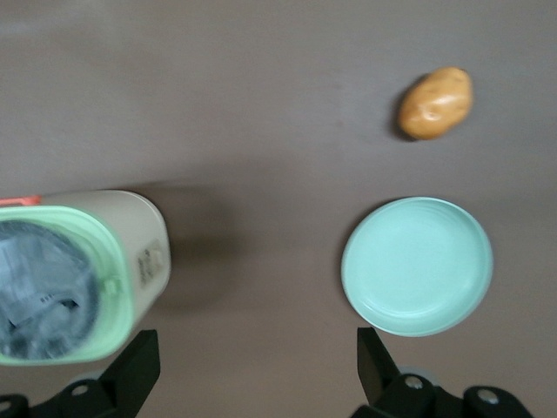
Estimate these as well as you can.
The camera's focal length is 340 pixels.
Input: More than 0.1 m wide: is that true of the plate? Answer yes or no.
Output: Yes
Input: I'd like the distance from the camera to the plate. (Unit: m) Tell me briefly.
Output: About 0.468 m from the camera.
